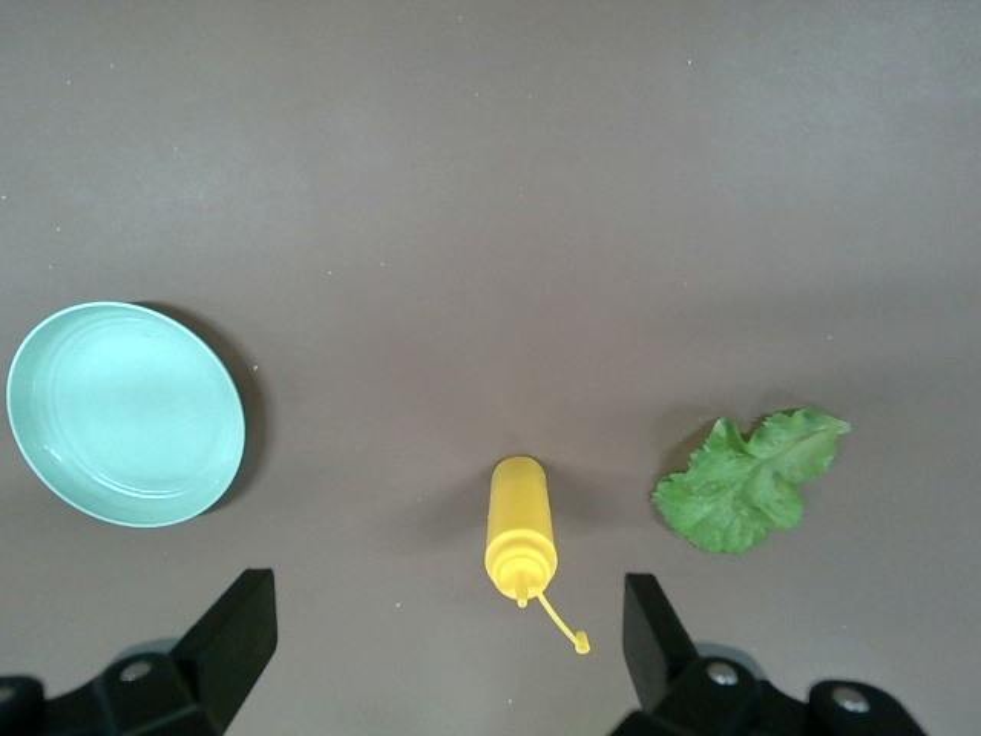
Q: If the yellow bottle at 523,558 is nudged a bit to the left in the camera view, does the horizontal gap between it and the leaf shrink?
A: no
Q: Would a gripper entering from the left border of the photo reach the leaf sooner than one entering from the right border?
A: no
